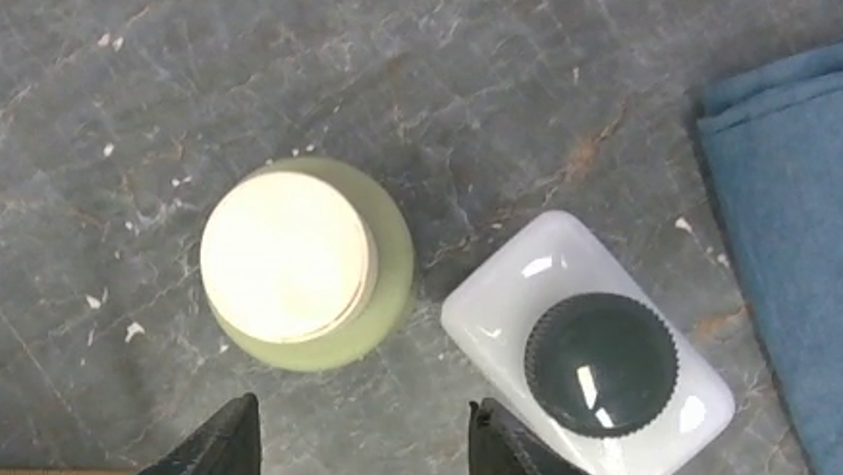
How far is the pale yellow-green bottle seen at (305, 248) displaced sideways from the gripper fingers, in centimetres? 1.6 cm left.
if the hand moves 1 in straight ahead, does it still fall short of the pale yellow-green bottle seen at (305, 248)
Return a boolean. True
